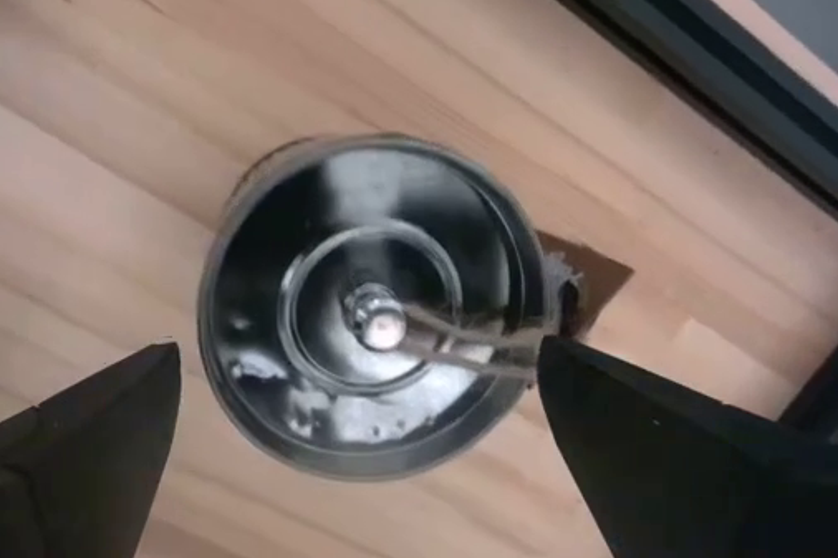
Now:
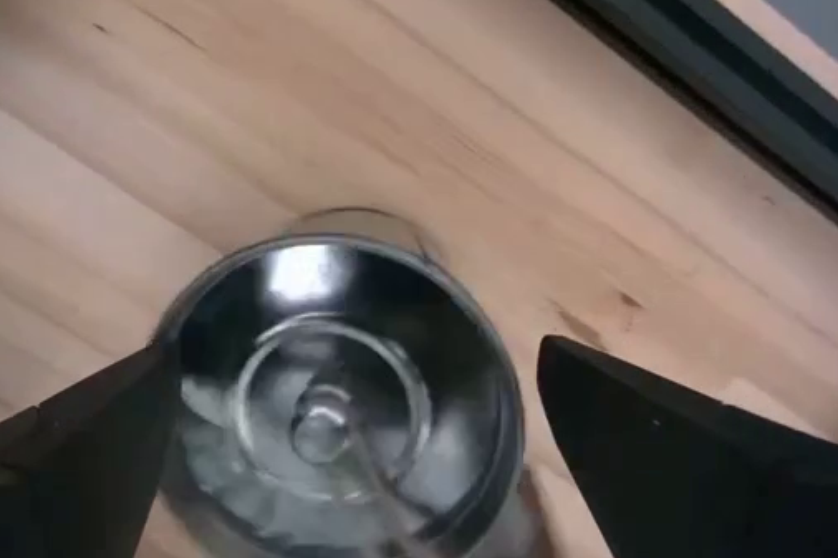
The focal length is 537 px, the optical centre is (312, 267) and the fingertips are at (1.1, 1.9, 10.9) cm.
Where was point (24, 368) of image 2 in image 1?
out of view
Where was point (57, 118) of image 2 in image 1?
[26, 91]
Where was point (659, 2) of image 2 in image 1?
out of view
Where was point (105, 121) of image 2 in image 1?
[74, 93]
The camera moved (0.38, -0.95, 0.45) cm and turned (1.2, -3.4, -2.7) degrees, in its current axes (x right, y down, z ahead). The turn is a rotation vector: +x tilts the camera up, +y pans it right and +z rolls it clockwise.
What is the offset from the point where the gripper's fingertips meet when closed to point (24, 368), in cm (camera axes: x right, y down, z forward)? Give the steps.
In image 1: out of view, so can't triangulate
Estimated depth: about 20.0 cm
Right of the camera = (x - centre x) * depth / focal length = (24 - 312) * 20.0 / 537 = -10.7 cm
Down from the camera = (y - centre y) * depth / focal length = (368 - 267) * 20.0 / 537 = 3.8 cm
Offset = (right, down, depth) - fingertips = (-10.7, 3.8, 20.0) - (1.1, 1.9, 10.9) = (-11.8, 1.9, 9.1) cm
Between the fingers? no
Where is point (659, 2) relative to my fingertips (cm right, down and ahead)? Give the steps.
In image 1: out of view, so can't triangulate
Estimated depth: about 16.4 cm
Right of the camera = (x - centre x) * depth / focal length = (659 - 312) * 16.4 / 537 = 10.6 cm
Down from the camera = (y - centre y) * depth / focal length = (2 - 267) * 16.4 / 537 = -8.1 cm
Offset = (right, down, depth) - fingertips = (10.6, -8.1, 16.4) - (1.1, 1.9, 10.9) = (9.5, -10.0, 5.5) cm
Between the fingers? no
